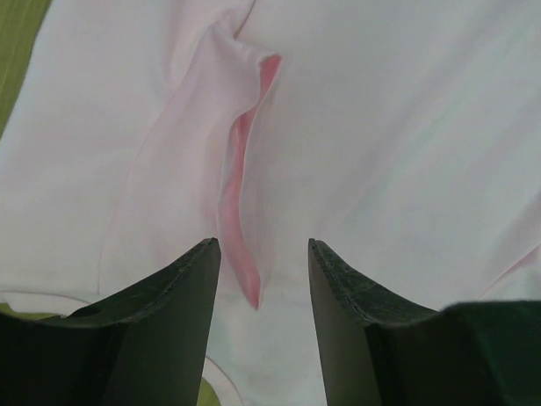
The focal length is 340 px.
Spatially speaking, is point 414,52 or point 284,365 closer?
point 414,52

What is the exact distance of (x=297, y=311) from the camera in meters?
0.24

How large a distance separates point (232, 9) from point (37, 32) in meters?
0.11

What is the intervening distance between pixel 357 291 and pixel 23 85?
0.745 feet

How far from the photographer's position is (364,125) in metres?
0.22

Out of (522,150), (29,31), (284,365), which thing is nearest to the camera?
(29,31)

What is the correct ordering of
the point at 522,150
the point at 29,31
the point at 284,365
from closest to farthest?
the point at 29,31, the point at 522,150, the point at 284,365

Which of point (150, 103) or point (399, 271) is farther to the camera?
point (399, 271)

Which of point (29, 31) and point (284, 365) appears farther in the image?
point (284, 365)

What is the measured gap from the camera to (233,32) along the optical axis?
20.2 centimetres

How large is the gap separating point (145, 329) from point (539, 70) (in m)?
0.26

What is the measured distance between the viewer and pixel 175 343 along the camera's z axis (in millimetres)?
88

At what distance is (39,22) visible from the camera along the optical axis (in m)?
0.20

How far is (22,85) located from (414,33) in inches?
9.31

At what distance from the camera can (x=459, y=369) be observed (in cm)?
3.4

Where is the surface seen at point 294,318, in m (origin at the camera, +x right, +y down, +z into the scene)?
(0.018, 0.083, 0.246)

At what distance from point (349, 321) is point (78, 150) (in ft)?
0.68

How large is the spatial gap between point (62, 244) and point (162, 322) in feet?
0.62

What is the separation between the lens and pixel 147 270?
23.5cm

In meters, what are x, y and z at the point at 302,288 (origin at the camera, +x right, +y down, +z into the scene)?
(0.023, 0.060, 0.241)

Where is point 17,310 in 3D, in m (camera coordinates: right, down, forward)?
(-0.177, 0.075, 0.239)

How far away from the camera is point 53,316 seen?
9.54 inches

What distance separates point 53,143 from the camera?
214 mm
